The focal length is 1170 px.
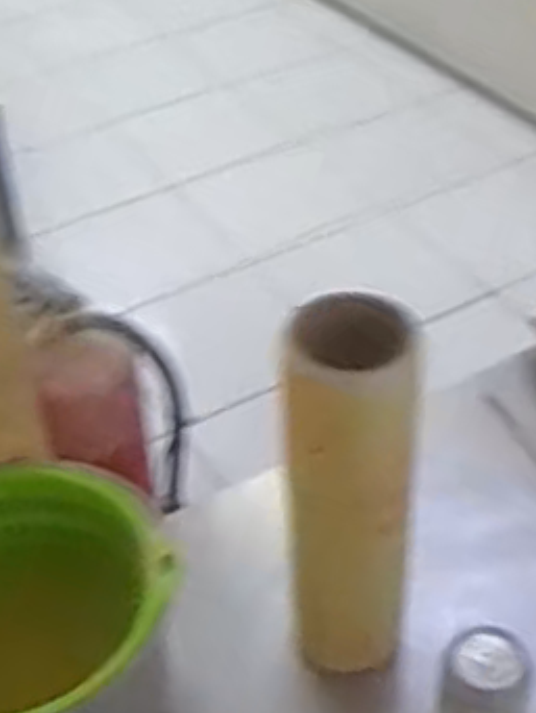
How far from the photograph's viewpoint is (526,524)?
104.3 centimetres

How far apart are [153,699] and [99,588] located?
4.86 inches

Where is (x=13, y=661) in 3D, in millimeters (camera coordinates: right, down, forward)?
(-175, 210, 808)

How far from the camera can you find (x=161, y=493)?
1.229 m

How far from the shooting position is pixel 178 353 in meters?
2.983

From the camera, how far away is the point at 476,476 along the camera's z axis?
1.089 m

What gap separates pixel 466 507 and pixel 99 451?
34.2 cm

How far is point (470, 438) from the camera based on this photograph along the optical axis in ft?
3.686

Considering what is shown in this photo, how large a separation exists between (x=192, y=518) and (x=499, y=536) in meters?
0.297

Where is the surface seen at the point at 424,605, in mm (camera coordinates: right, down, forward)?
(128, 203, 947)

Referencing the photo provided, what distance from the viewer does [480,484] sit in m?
1.082

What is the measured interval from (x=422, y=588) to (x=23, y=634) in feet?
1.089

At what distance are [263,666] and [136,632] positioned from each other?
188 mm

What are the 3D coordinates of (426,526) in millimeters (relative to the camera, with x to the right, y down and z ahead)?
(141, 151, 1030)

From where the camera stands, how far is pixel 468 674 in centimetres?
81.5

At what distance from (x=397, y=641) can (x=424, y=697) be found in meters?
0.050

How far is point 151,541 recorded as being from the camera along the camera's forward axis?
823 millimetres

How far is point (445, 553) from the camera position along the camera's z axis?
100.3 cm
